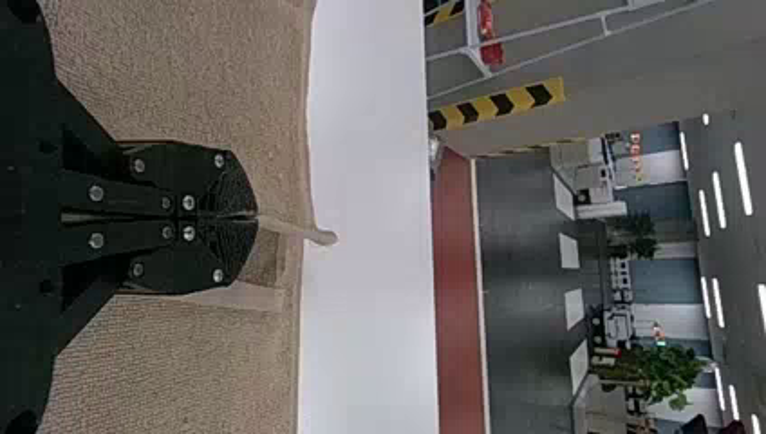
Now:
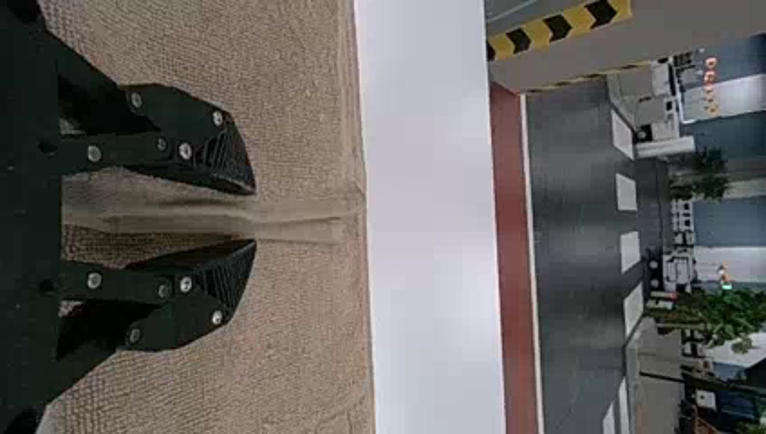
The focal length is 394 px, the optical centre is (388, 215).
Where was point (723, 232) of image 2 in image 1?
[656, 290]
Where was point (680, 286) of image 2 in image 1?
[620, 342]
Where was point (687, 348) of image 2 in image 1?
[630, 404]
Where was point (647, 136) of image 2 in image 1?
[586, 199]
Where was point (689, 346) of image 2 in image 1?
[632, 402]
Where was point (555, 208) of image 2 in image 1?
[504, 266]
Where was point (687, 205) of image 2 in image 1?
[623, 264]
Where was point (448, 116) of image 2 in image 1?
[389, 206]
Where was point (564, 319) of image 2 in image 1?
[513, 377]
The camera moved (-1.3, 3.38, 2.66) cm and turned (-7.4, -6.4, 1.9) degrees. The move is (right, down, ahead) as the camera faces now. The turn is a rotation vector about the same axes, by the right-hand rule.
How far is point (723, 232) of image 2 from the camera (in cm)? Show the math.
In image 1: (656, 290)
Lens distortion: small
Without the rotation = (656, 290) rotated by (7.4, 6.4, -1.9) degrees = (723, 232)
Disparity in x = 723 - 723 = 0 px, too small to triangulate
Estimated depth ≈ 1242.2 cm
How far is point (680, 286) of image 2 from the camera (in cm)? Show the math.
In image 1: (620, 342)
Lens distortion: small
Without the rotation = (620, 342) rotated by (7.4, 6.4, -1.9) degrees = (678, 286)
Disparity in x = 678 - 680 = -2 px, too small to triangulate
Estimated depth ≈ 776.0 cm
